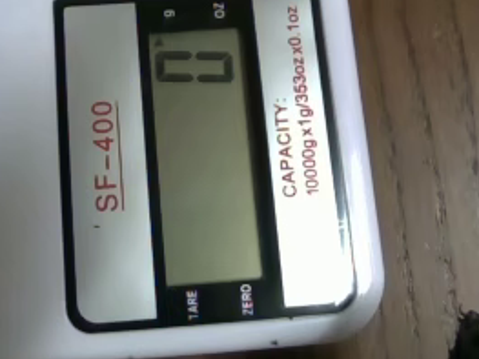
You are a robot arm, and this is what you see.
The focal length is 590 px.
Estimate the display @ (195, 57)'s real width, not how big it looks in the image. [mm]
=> 19 millimeters
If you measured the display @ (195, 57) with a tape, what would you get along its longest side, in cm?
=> 5.2 centimeters
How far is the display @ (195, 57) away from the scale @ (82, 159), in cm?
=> 3.2 centimeters
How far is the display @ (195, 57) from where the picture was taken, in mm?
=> 125 millimeters
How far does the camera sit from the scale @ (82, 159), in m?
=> 0.120 meters
